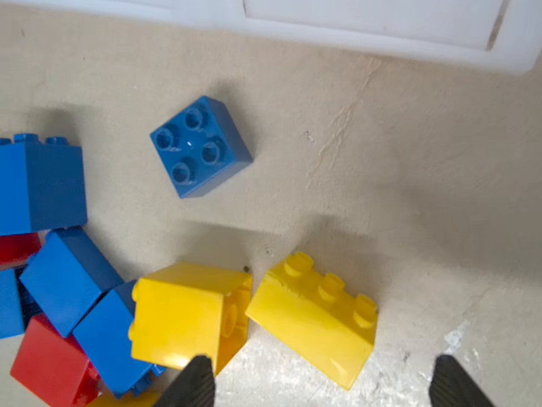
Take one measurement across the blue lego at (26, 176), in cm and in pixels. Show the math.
Actual size ≈ 4.5 cm
Opposite edges: (23, 133), (31, 232)
Apparent size = √((31 − 23)² + (232 − 133)²) = 99 px
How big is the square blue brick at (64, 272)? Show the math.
Actual size ≈ 3.9 cm
Opposite edges: (43, 246), (91, 307)
Apparent size = √((91 − 43)² + (307 − 246)²) = 78 px
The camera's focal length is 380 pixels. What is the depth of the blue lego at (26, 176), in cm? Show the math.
Distance from the camera = focal length × actual size ÷ apparent size = 380 × 4.5 ÷ 99 = 17.3 cm
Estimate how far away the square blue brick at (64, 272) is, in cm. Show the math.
Distance from the camera = focal length × actual size ÷ apparent size = 380 × 3.9 ÷ 78 = 19.0 cm
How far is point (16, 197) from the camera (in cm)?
17.6
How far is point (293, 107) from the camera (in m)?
0.180
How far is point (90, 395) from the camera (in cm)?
19.1
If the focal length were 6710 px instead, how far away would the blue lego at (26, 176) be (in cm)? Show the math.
Distance from the camera = focal length × actual size ÷ apparent size = 6710 × 4.5 ÷ 99 = 305.0 cm
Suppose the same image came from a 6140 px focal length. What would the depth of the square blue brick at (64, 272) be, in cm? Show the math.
Distance from the camera = focal length × actual size ÷ apparent size = 6140 × 3.9 ÷ 78 = 307.0 cm
